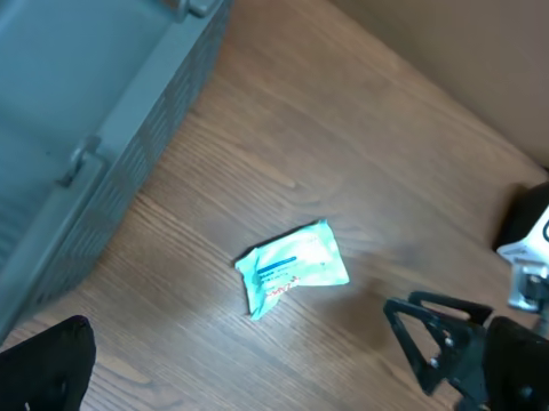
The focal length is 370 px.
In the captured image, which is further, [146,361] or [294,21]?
[294,21]

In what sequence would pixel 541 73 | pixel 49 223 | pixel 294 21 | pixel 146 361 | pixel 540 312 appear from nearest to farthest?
pixel 49 223
pixel 540 312
pixel 146 361
pixel 541 73
pixel 294 21

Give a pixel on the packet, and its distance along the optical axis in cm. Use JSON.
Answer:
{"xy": [292, 268], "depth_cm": 43.2}

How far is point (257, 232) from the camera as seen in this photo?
45.6 centimetres

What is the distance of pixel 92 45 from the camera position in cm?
44.3

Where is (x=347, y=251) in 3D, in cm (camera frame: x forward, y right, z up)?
(47.6, 9.3, -5.9)

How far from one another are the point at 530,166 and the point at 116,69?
601 mm

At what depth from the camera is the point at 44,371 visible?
75 mm

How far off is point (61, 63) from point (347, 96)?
14.09 inches

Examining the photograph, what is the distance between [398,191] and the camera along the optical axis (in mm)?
505

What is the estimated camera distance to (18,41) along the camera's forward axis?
0.427 m

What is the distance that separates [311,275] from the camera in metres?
0.438

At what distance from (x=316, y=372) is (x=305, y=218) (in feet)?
0.613

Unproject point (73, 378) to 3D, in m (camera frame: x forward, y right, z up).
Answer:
(0.086, -0.046, -0.040)

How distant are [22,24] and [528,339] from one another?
54.9 centimetres

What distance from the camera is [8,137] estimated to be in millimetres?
408

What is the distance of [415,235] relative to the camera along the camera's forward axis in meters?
0.500

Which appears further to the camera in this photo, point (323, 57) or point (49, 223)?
point (323, 57)
